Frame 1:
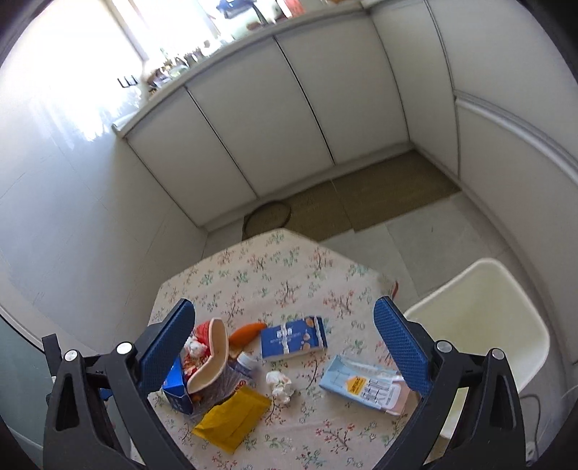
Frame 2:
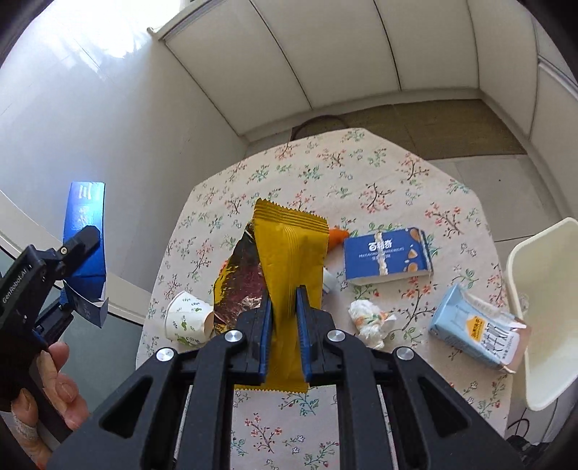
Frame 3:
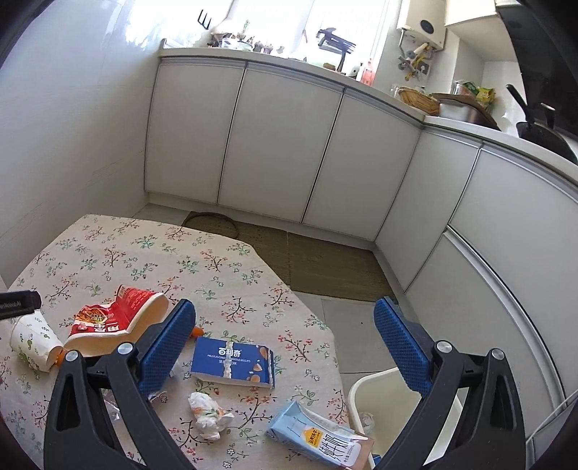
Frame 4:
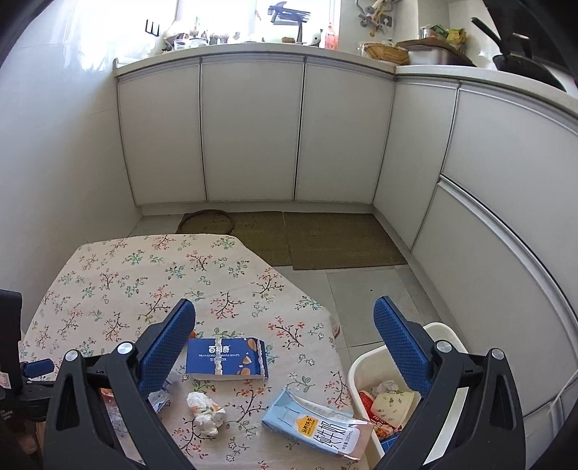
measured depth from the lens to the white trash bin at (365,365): 27.8 cm
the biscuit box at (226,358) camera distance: 24.5 cm
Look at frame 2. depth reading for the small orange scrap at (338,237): 27.9 cm
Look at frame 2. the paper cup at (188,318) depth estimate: 29.4 cm
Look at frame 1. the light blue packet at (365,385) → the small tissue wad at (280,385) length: 12.1 cm
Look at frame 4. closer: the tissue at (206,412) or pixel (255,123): the tissue at (206,412)
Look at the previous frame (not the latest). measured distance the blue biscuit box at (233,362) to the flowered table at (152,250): 26.2 cm
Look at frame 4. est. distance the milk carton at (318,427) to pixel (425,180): 76.9 cm
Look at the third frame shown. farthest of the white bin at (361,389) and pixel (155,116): pixel (155,116)
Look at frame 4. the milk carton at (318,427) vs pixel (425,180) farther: pixel (425,180)
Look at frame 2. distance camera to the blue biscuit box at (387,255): 23.2 cm
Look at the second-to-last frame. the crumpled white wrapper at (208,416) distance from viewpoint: 16.6 cm
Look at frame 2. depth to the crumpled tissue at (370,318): 20.1 cm
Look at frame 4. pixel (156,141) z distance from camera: 77.0 cm
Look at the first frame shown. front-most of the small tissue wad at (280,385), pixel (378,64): the small tissue wad at (280,385)
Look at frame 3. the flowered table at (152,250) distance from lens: 36.7 cm
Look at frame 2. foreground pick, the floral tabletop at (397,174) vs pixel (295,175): the floral tabletop at (397,174)
